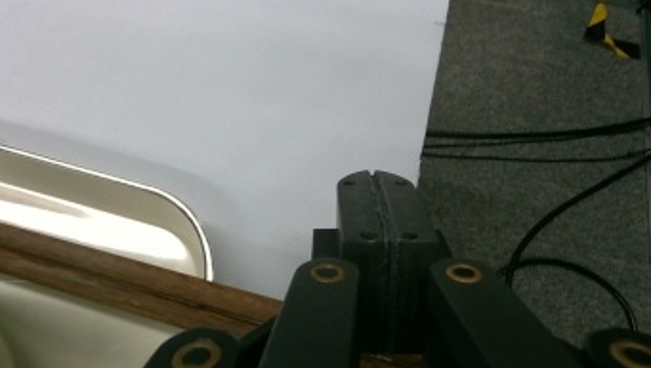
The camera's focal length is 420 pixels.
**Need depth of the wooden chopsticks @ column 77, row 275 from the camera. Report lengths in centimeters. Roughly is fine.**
13 centimeters

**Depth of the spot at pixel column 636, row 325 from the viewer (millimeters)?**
723 millimeters

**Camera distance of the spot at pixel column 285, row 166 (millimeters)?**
153 millimeters

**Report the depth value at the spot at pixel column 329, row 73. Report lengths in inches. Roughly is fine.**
7 inches

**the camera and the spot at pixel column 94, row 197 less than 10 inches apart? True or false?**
True

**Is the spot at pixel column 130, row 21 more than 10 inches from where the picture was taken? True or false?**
False

